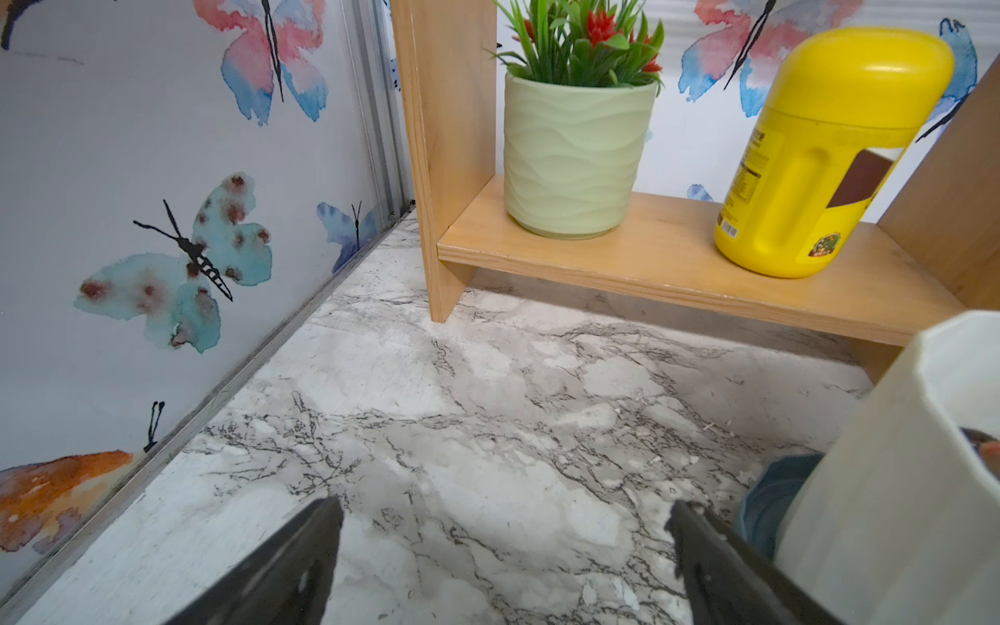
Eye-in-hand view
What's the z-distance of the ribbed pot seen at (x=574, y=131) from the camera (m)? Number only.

0.212

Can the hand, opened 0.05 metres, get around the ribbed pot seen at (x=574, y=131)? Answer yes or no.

No.

